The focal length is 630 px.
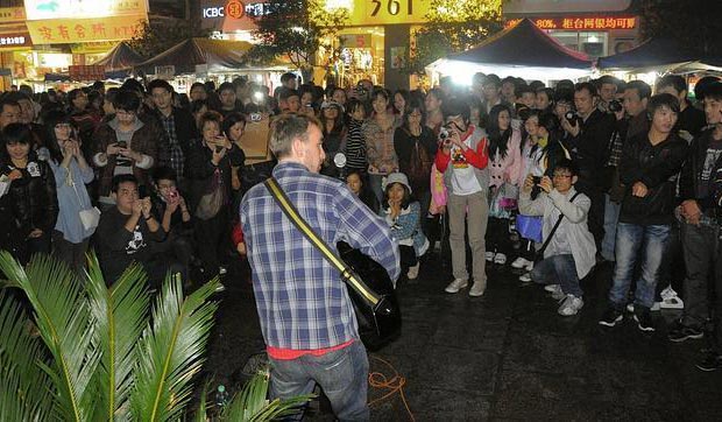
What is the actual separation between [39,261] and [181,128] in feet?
18.0

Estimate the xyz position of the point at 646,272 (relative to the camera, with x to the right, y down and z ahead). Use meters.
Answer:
(2.52, 0.54, 5.54)

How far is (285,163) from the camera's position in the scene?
294 cm

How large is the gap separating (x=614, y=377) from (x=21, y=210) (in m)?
5.08

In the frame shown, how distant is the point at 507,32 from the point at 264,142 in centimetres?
558

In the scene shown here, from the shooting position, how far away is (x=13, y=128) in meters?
5.41

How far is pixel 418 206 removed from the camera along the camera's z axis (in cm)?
712

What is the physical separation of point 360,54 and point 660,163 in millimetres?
17215

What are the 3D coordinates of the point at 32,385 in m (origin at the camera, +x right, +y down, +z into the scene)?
(-1.14, 0.60, 2.18)

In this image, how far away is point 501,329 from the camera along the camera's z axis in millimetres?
5828

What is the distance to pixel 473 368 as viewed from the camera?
200 inches

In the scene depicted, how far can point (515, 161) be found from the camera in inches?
292

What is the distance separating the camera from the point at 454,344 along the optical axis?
5.53 m

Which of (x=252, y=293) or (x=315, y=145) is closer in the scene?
(x=315, y=145)

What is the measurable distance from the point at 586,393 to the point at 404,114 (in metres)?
4.84

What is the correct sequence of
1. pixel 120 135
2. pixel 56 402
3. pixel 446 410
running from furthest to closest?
pixel 120 135, pixel 446 410, pixel 56 402

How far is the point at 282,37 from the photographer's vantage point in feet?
57.0

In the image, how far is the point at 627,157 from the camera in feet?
18.1

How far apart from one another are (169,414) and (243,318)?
411cm

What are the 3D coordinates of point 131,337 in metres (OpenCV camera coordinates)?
(-0.84, 0.46, 2.31)

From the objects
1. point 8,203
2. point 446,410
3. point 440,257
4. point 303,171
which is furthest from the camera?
point 440,257

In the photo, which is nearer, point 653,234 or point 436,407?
point 436,407

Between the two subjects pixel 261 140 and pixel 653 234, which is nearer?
pixel 653 234
